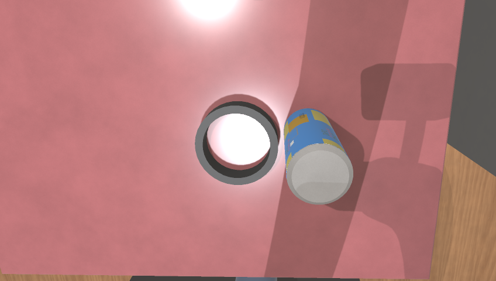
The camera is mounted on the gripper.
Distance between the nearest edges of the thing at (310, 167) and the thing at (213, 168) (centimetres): 0.7
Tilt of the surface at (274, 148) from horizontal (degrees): 0
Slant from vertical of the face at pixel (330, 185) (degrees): 90
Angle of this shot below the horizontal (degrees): 72
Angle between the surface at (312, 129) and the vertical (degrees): 0
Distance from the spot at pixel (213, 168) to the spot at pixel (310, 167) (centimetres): 15.5
